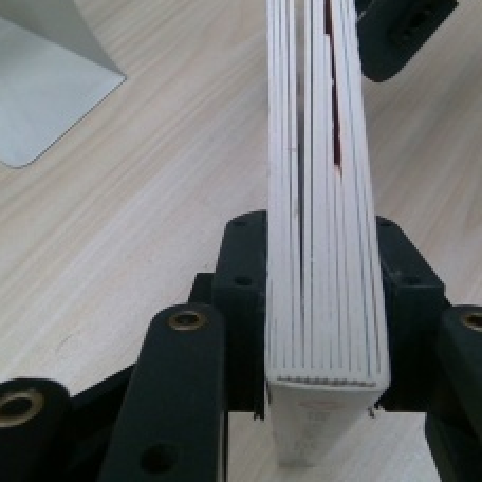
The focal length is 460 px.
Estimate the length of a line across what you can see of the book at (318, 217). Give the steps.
Actual size ~ 1.9 cm
Opposite edges: (268, 221), (372, 213)
Size in the image = sqrt((372 - 268)**2 + (221 - 213)**2) = 104 px
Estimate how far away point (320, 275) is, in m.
0.08
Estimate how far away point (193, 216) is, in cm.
22.5
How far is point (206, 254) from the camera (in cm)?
21.4
